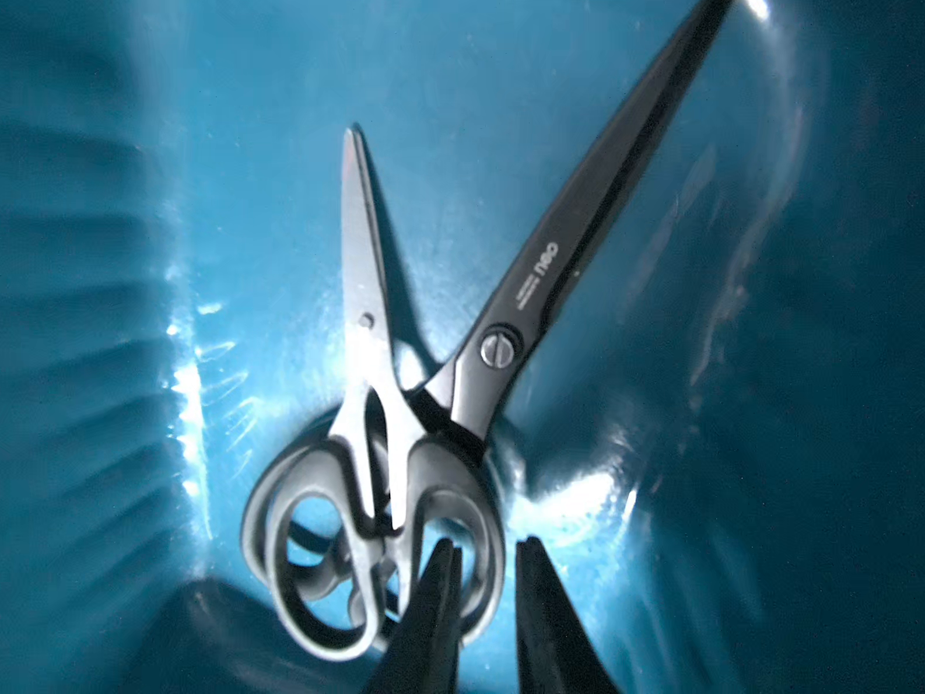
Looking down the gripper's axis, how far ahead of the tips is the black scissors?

20 millimetres

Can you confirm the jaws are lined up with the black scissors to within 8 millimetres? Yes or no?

no

